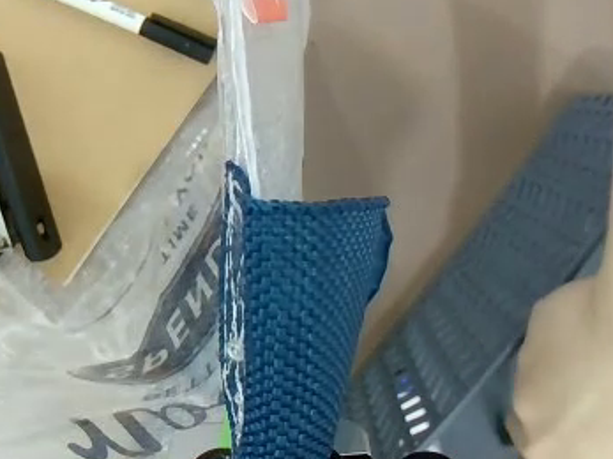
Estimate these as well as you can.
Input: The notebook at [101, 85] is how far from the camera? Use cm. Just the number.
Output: 33.0
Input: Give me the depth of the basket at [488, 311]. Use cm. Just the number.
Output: 29.6
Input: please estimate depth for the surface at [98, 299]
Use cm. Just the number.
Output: 36.4
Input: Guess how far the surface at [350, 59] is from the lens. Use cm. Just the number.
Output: 35.3
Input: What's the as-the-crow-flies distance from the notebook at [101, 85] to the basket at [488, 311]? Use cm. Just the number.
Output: 23.3
